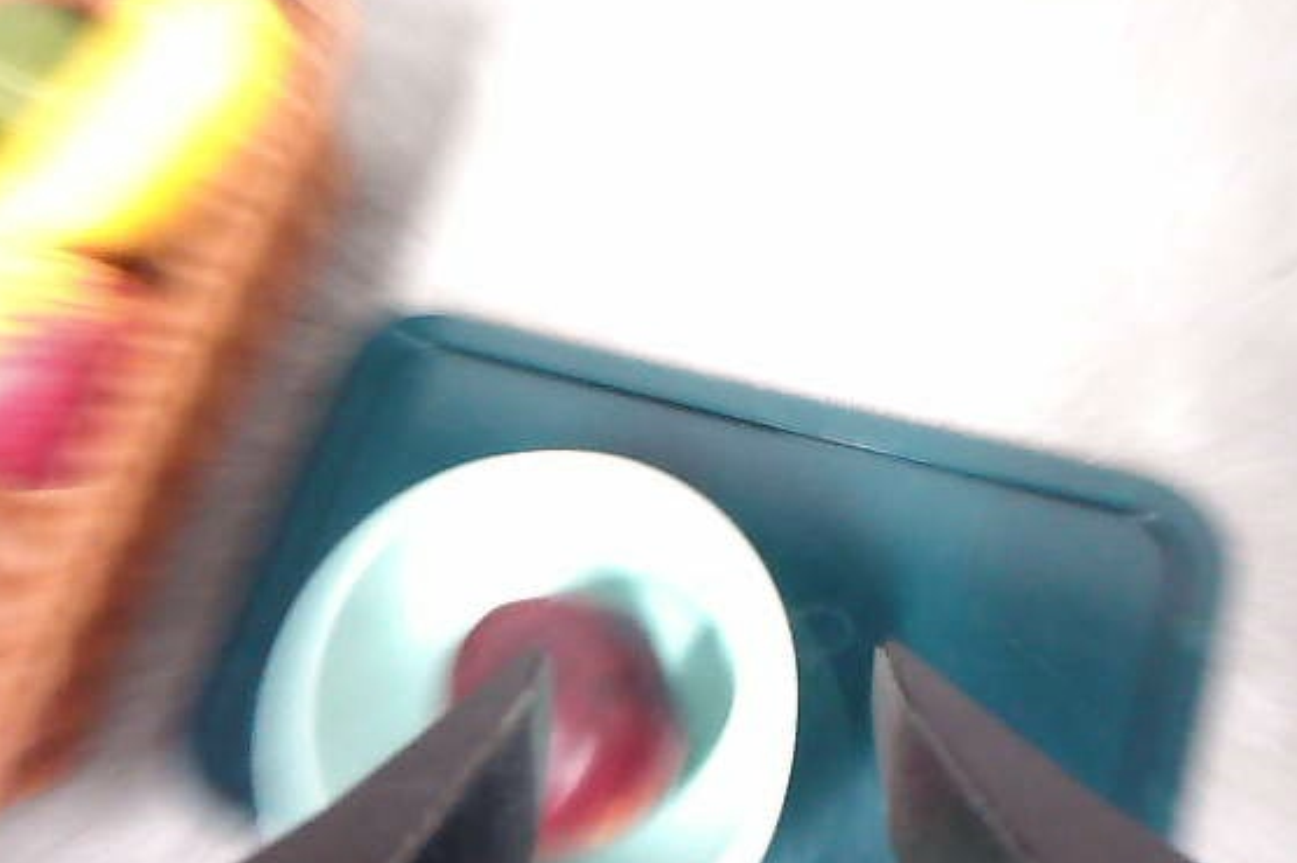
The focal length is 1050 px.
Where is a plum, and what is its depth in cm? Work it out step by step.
Location: (619, 749)
Edge pixels: (516, 602), (632, 821)
Size in pixels = sqrt((632 - 516)^2 + (821 - 602)^2) = 248 px
Physical size: about 5.7 cm
Distance from the camera = focal length * physical size / size in pixels = 1050 * 5.7 / 248 = 24.1 cm
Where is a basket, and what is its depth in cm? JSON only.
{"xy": [47, 619], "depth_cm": 27.0}
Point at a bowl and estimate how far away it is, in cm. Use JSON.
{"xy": [551, 521], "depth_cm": 27.4}
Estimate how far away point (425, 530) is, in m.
0.27
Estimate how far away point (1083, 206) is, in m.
0.32
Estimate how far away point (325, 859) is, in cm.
7.9
